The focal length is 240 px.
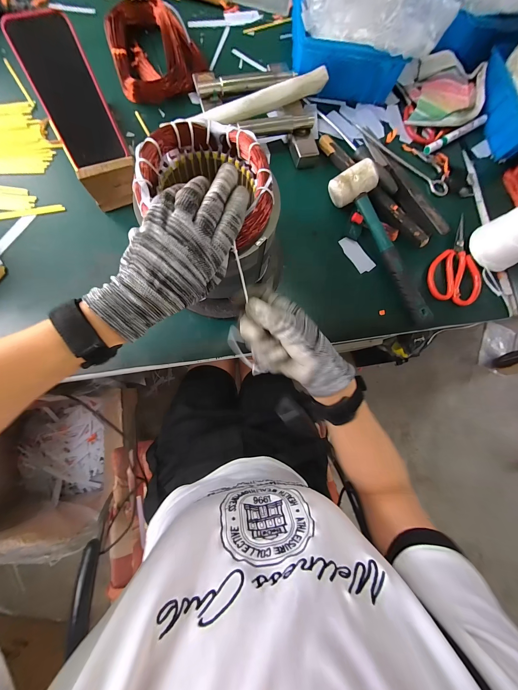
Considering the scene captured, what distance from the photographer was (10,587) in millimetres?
850

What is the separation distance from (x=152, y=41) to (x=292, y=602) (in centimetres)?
81.5

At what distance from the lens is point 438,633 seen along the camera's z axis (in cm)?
16.4

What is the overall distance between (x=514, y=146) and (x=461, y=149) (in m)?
0.079

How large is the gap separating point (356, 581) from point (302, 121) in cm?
60.6

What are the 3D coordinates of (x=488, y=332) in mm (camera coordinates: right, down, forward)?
(1163, -63, 1239)

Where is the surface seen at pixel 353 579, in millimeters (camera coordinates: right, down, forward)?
(74, 182, 190)

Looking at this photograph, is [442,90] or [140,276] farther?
[442,90]

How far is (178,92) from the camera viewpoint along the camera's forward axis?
0.446m

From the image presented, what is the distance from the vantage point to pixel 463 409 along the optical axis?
3.891 ft

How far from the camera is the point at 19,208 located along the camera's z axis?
0.384 metres

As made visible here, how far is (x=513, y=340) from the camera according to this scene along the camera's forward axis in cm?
124.0

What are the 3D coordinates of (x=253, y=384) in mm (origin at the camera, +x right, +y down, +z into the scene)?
(-13, 97, 599)

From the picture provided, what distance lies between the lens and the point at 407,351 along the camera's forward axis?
0.837 meters

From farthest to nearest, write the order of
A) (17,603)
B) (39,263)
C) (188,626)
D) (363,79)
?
(17,603)
(363,79)
(39,263)
(188,626)

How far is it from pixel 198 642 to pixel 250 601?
0.121 feet

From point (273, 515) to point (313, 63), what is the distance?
0.683 m

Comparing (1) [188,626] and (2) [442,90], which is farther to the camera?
(2) [442,90]

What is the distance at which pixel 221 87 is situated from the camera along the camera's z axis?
41.1cm

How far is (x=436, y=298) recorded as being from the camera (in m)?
0.431

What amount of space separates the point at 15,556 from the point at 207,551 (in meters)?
0.661

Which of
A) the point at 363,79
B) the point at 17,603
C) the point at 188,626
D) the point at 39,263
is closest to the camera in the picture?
the point at 188,626

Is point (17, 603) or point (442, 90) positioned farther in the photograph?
point (17, 603)
